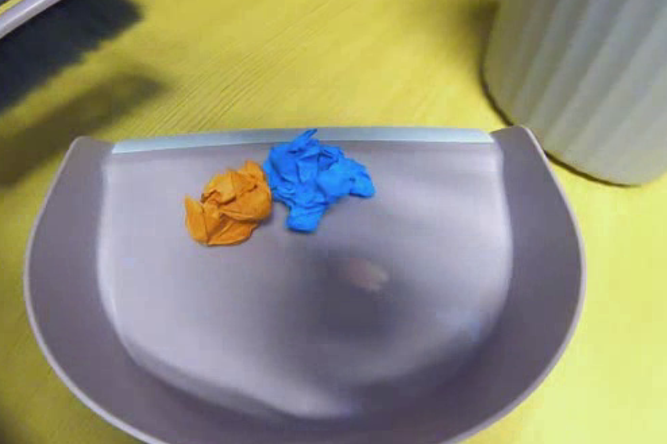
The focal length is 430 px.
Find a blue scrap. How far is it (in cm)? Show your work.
Location: (327, 168)
Edge pixels: (275, 198), (352, 159)
Size in the image = sqrt((352 - 275)**2 + (198 - 159)**2) = 86 px
Actual size ~ 3.7 cm
Distance = focal length * actual size / size in the image = 430 * 3.7 / 86 = 18.5 cm
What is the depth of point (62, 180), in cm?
16.1
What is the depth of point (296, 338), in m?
0.16
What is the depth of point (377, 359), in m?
0.16
